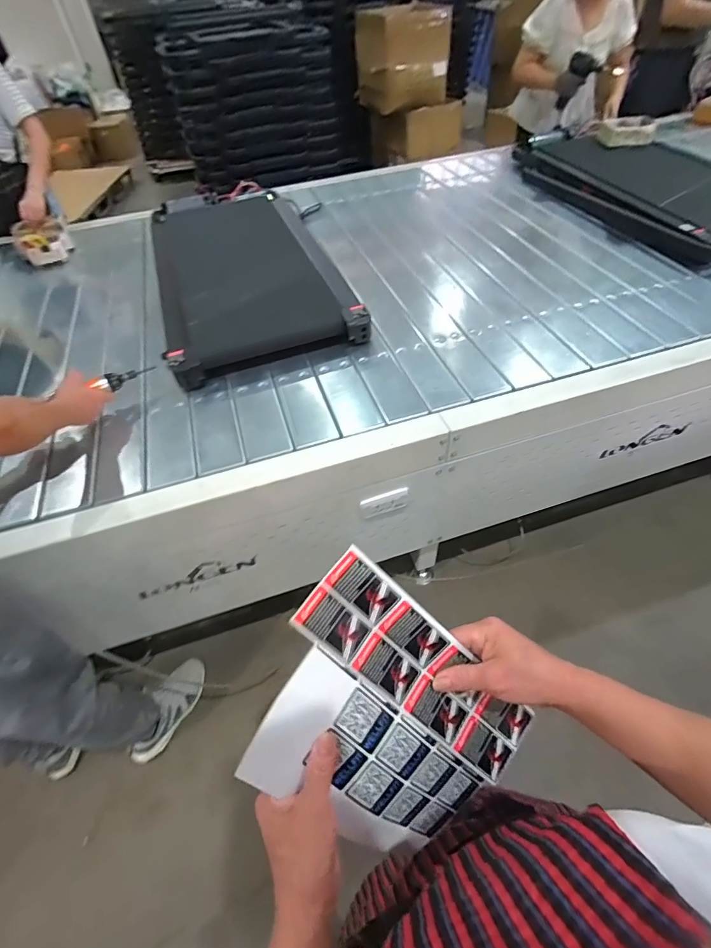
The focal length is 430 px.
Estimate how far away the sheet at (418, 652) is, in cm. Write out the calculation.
Edges: (318, 584), (516, 749)
Physical size ≈ 23.1 cm
Size in pixels = √((516 − 318)² + (749 − 584)²) = 258 px
Distance from the camera = focal length × physical size ÷ size in pixels = 430 × 23.1 ÷ 258 = 38.5 cm
